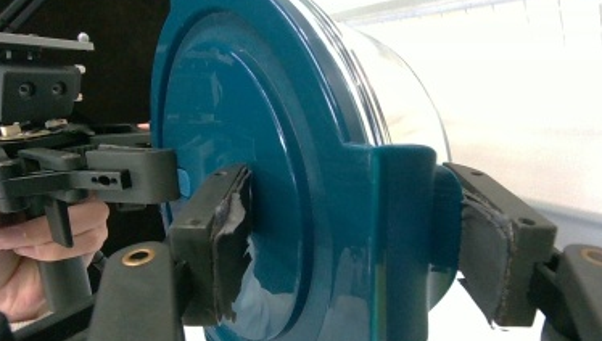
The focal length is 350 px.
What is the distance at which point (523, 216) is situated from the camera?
0.222 ft

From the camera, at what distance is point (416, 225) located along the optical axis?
0.067m

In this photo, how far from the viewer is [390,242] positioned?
2.55 inches

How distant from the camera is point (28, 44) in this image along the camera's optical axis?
0.626 ft

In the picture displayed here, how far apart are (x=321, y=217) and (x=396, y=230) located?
18 mm

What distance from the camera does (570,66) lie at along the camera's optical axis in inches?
11.42

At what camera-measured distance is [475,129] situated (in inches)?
12.44

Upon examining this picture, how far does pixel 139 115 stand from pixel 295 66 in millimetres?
1258

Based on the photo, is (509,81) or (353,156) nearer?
(353,156)

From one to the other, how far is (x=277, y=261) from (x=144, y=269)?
0.038 m

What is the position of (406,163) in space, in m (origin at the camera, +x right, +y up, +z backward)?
(0.020, 0.001, -0.064)

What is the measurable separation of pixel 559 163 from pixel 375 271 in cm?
26.4

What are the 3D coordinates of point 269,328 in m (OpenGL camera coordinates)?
(-0.009, -0.049, -0.108)

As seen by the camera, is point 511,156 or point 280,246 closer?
point 280,246

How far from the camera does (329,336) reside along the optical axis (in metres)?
0.082

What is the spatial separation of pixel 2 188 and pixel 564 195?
32.6cm

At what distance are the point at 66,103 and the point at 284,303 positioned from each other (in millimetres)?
200

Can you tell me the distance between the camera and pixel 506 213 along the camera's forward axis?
6.9cm

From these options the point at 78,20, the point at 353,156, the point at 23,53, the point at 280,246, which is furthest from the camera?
the point at 78,20

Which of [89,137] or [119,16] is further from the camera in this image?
[119,16]

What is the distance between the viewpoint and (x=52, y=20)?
0.960 m

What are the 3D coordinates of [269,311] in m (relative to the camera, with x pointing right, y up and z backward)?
(-0.009, -0.042, -0.105)

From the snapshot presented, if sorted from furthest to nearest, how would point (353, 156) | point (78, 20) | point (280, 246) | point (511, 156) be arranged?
point (78, 20) → point (511, 156) → point (280, 246) → point (353, 156)
